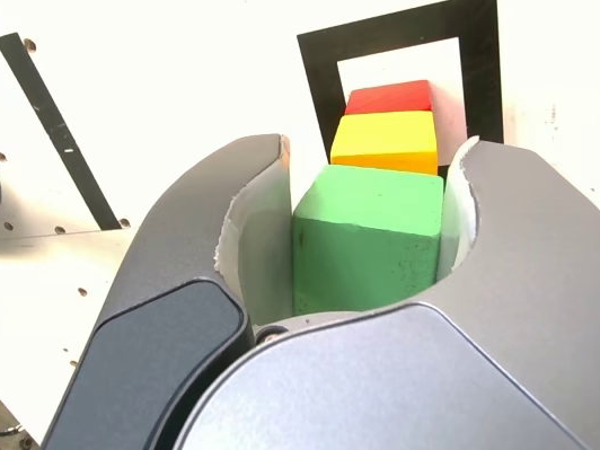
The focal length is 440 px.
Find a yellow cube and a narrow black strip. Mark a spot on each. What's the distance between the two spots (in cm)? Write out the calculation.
Yellow cube: at (394, 140), depth: about 17.6 cm
Narrow black strip: at (12, 49), depth: about 27.7 cm
Gap in the image plane: about 22.7 cm
Depth gap = 27.7 - 17.6 = 10.1 cm
Total distance = sqrt(gap in the image plane^2 + depth gap^2) = sqrt(22.7^2 + 10.1^2) = 24.8 cm
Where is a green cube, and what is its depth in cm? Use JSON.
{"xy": [380, 264], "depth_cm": 10.9}
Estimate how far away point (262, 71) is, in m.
0.247
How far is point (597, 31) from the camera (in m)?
0.201
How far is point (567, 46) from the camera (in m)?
0.207
